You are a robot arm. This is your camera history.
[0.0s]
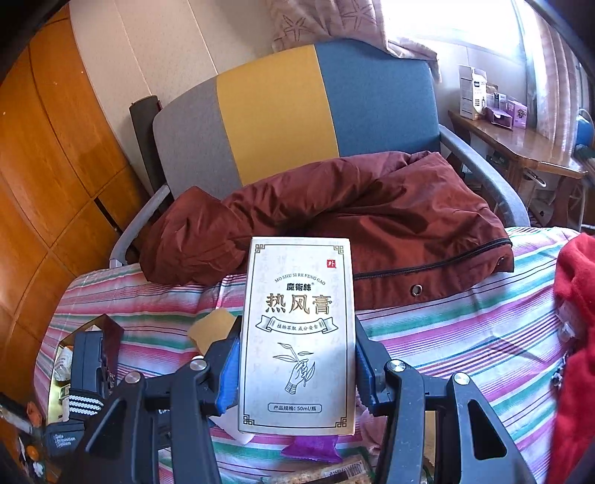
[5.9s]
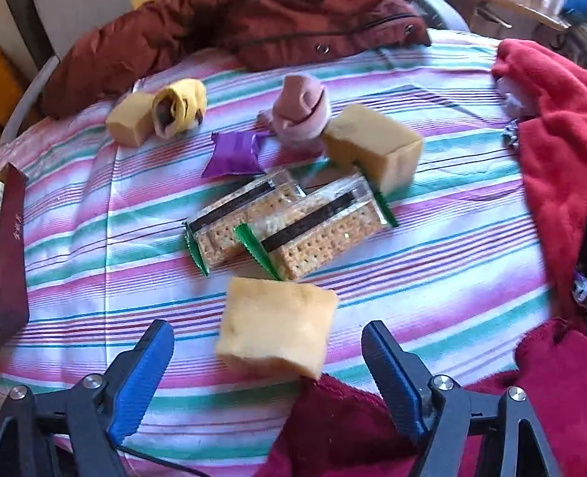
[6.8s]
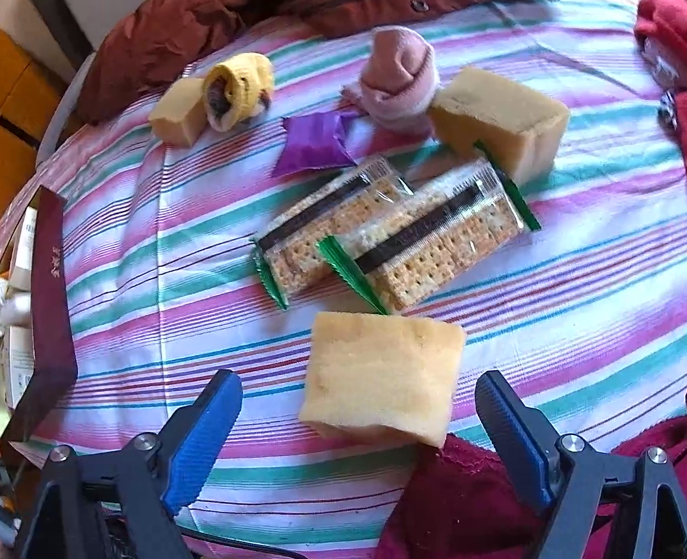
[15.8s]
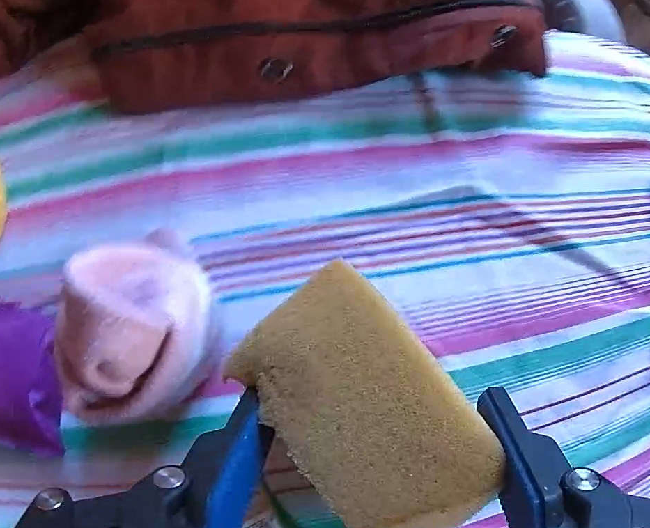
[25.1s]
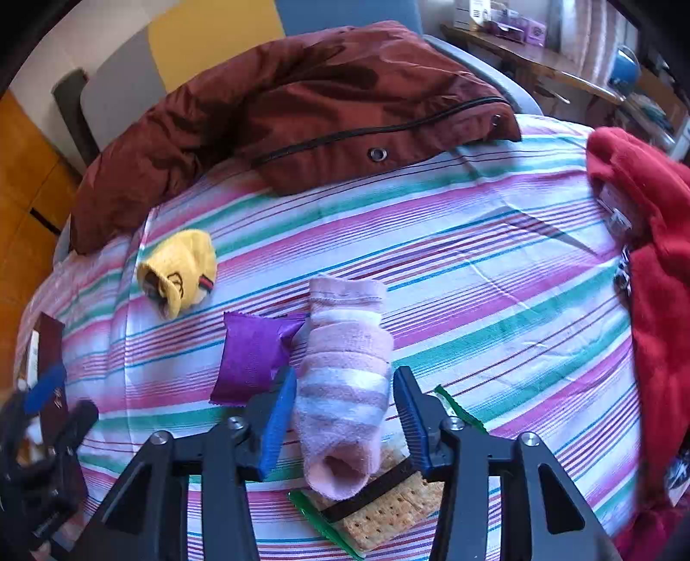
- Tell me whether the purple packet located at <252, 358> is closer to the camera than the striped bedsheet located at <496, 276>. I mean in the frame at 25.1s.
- Yes
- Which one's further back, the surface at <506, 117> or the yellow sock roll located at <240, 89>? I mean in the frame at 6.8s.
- The yellow sock roll located at <240, 89>
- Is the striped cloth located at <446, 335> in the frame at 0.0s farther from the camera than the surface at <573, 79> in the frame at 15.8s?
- No
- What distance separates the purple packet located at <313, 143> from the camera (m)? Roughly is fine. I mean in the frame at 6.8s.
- Approximately 0.20m
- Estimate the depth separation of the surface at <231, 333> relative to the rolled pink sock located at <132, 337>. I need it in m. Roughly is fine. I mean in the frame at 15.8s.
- Approximately 0.07m
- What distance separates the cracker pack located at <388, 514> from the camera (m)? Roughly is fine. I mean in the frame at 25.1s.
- Approximately 0.10m
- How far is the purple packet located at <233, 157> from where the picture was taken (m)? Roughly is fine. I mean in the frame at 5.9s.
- Approximately 0.23m
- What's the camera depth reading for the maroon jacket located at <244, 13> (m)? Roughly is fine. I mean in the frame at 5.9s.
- Approximately 0.28m
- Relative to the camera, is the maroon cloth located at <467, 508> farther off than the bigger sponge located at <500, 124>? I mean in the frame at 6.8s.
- No
